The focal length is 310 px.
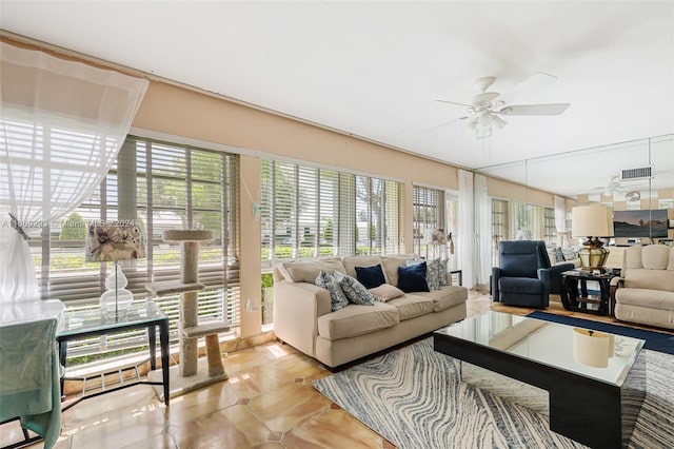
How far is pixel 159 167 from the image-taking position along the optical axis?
9.45 feet

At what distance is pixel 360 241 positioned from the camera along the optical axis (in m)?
4.57

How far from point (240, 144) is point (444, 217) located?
14.3ft

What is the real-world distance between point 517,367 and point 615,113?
340 centimetres

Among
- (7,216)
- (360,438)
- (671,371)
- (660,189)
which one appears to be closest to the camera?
(360,438)

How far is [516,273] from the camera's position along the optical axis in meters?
5.27

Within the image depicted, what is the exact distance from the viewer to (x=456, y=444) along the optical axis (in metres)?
1.76

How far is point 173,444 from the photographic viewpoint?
5.89 feet

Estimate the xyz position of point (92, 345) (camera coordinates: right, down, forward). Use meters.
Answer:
(-2.01, 0.99, 2.54)

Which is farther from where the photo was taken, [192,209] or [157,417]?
[192,209]

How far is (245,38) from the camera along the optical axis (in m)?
2.25

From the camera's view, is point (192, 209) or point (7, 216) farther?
point (192, 209)

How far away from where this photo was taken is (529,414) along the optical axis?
2.02 metres

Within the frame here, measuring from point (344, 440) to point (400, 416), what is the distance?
0.43 m

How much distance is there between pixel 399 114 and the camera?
3.67 meters

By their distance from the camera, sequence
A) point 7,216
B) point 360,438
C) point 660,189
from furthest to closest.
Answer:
point 660,189 > point 7,216 > point 360,438

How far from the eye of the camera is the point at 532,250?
518 centimetres

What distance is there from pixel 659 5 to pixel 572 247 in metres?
4.52

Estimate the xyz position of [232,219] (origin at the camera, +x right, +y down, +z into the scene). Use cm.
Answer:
(-112, -5, 331)

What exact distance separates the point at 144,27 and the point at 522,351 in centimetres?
346

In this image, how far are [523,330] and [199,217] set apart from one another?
10.4ft

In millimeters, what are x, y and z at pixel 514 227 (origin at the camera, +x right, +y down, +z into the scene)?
(3516, 52, 6133)
